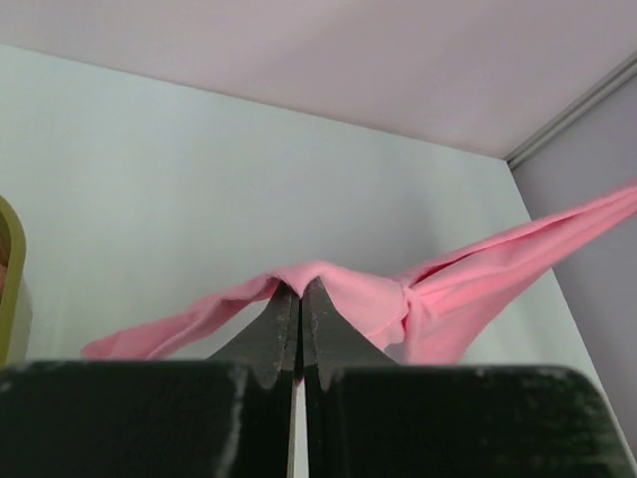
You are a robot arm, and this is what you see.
Out of the spot at (193, 103) and the spot at (108, 212), closest to the camera is the spot at (108, 212).
The estimated depth of the spot at (292, 224) from the camera is 68.2 centimetres.
The spot at (201, 79) is at a depth of 72.5 centimetres.
The distance separating the spot at (201, 79) and the spot at (193, 103) is roughly 4.5 centimetres.
The estimated depth of the spot at (168, 220) from the camera is 59.4 centimetres.
